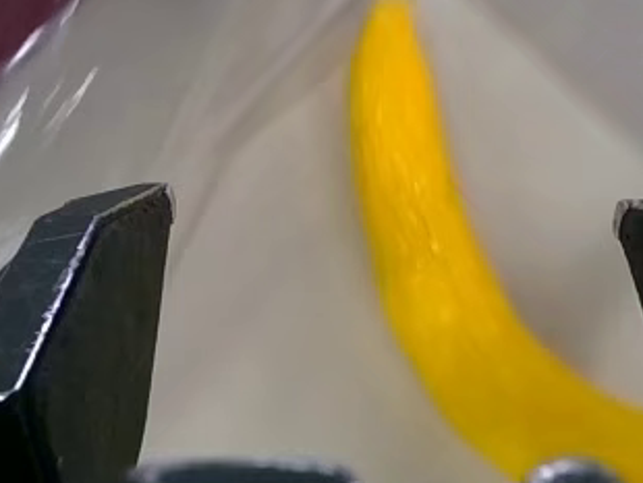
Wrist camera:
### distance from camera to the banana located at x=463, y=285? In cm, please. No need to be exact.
19 centimetres.

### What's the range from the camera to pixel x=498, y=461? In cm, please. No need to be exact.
19 centimetres.

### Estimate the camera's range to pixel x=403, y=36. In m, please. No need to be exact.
0.21 metres.

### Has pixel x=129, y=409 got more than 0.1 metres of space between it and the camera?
No.

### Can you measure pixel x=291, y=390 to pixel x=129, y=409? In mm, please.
106 millimetres.

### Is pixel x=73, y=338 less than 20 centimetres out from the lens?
Yes.

